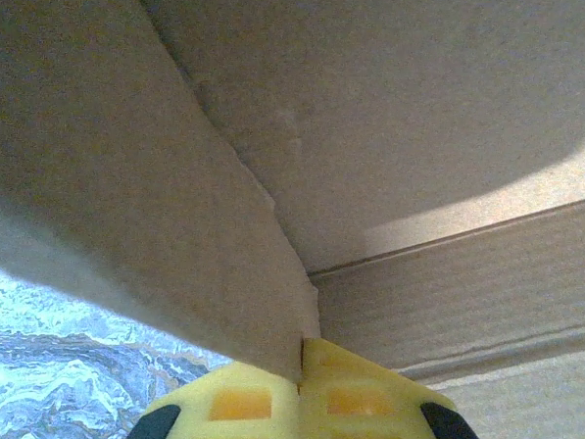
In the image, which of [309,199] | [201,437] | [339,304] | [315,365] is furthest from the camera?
[339,304]

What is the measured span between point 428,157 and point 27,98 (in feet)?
0.28

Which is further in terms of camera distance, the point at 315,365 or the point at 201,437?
the point at 315,365

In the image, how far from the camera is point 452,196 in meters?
0.11

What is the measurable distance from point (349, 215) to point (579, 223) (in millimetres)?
74

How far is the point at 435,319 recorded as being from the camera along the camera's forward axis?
123 millimetres

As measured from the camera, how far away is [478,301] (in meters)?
0.12

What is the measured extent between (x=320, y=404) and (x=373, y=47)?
0.207 feet

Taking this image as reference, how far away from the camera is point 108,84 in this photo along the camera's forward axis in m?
0.05

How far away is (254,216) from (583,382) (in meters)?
0.11

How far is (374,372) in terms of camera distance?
73 millimetres

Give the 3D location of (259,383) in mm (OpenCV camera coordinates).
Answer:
(-6, 30, 71)

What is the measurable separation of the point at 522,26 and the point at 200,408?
8.8cm

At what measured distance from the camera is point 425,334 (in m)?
0.12

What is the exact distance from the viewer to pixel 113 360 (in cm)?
14.4

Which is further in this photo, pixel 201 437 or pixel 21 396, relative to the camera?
pixel 21 396

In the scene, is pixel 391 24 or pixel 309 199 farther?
pixel 309 199

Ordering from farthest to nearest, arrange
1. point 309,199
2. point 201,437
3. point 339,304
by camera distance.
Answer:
point 339,304 → point 309,199 → point 201,437

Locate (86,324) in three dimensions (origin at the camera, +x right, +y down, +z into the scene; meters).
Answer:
(-0.081, 0.041, 0.150)

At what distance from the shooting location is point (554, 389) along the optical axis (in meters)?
0.11

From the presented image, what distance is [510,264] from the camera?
12.1 cm

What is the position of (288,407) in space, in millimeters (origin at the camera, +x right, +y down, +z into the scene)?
(-1, 31, 63)
